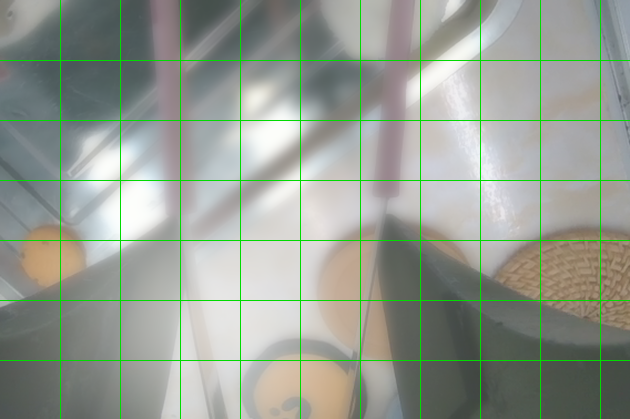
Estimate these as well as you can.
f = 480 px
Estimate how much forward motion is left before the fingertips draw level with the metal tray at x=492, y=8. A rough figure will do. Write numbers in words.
eleven centimetres
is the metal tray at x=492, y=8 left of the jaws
no
